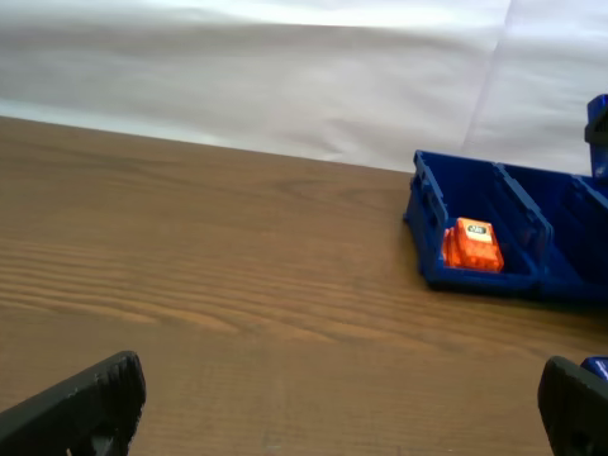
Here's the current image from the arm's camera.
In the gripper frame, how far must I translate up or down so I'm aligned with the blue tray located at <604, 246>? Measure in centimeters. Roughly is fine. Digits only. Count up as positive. -13
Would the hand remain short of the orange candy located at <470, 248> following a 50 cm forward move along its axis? nope
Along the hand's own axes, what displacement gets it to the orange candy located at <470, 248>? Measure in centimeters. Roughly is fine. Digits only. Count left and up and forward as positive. [-11, -11, 27]
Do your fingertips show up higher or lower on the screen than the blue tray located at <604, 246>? lower
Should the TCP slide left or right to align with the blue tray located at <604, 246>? right
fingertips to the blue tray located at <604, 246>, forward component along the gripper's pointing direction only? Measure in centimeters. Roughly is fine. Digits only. 31
